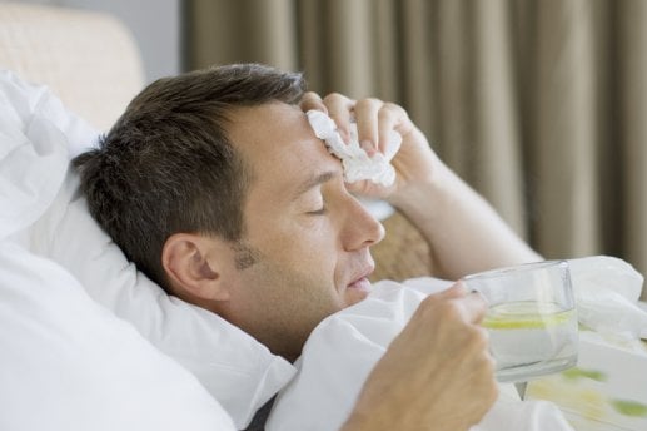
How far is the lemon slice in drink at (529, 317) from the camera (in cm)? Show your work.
Edges: (483, 317), (574, 313)
Real span ≈ 6.0 cm
Apparent span = √((574 − 483)² + (317 − 313)²) = 91 px
Focal length ≈ 2080 px
Distance from the camera = focal length × real span / apparent span = 2080 × 6.0 / 91 = 137.1 cm
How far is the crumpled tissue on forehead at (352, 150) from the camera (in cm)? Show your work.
Edges: (305, 116), (402, 143)
Real span ≈ 7.7 cm
Apparent span = √((402 − 305)² + (143 − 116)²) = 101 px
Distance from the camera = focal length × real span / apparent span = 2080 × 7.7 / 101 = 158.6 cm
